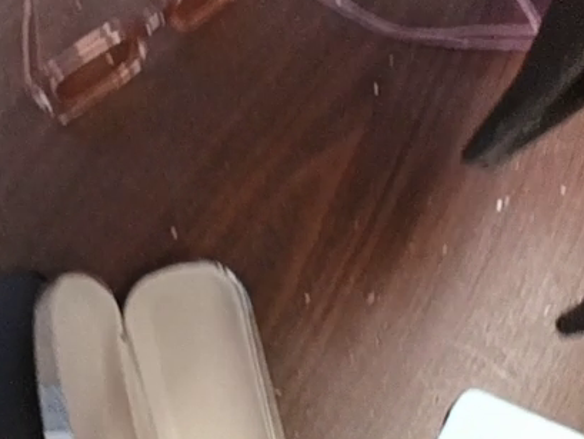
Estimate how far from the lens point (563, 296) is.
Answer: Around 22.6 cm
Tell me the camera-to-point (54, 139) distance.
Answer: Around 24.0 cm
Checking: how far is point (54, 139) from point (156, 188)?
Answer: Around 6.9 cm
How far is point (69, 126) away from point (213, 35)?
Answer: Around 9.6 cm
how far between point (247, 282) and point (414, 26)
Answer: Around 17.7 cm
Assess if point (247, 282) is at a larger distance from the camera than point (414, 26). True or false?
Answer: False
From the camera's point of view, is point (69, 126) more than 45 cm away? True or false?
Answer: False
